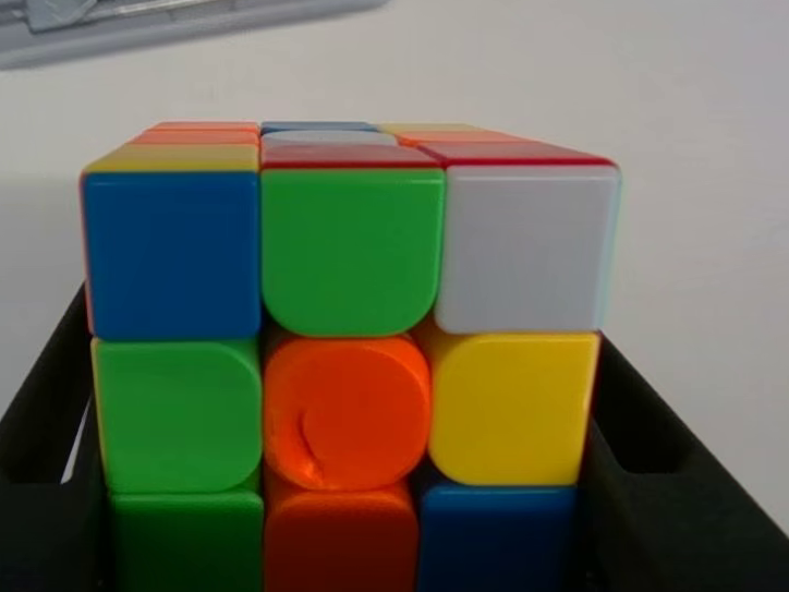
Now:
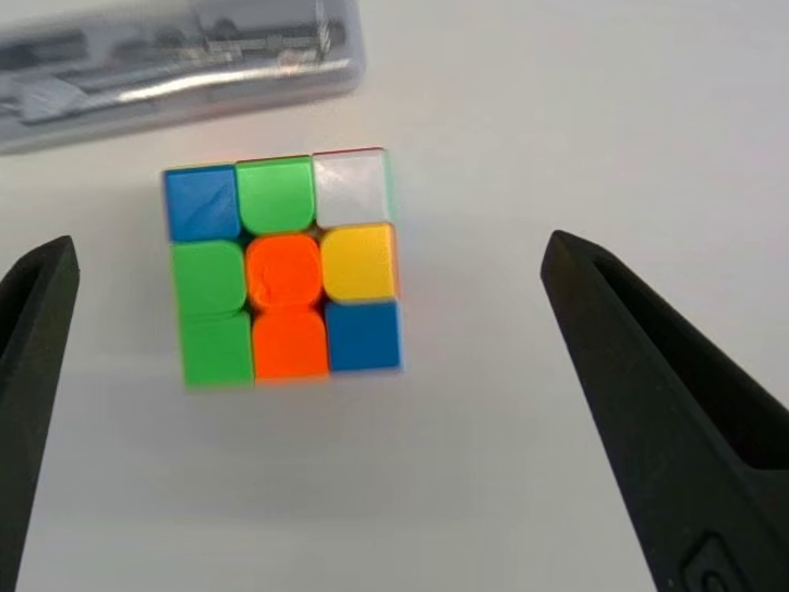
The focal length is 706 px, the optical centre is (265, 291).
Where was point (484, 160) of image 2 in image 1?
[524, 83]
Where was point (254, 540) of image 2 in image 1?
hidden
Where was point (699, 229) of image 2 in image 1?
[752, 163]
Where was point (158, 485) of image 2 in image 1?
hidden
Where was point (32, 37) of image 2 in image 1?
out of view
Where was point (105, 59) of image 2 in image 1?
out of view
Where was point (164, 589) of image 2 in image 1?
hidden
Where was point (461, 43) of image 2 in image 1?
out of view
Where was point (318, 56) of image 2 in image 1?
out of view
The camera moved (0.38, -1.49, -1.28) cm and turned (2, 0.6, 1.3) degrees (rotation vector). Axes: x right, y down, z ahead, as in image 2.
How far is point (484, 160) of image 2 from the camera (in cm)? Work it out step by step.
In image 1: (524, 83)
Lens distortion: small
Corrected for the turn = (524, 83) rotated by (-2, -0.6, -1.3) degrees = (509, 105)
Parallax in y = 105 − 160 = -55 px
Pixels from centre = 105 − 291 = -186 px
Depth = (focal length × move down − pixels from centre × move ahead) ÷ parallax = (706 × (-1.49) − (-186) × (-1.28)) ÷ (-55) = (-1051.94 − 238.08) ÷ (-55) = -1290.02 ÷ (-55) = 23.5 cm
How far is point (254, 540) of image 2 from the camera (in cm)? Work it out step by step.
In image 1: hidden, so can't triangulate
Depth ≈ 24.3 cm
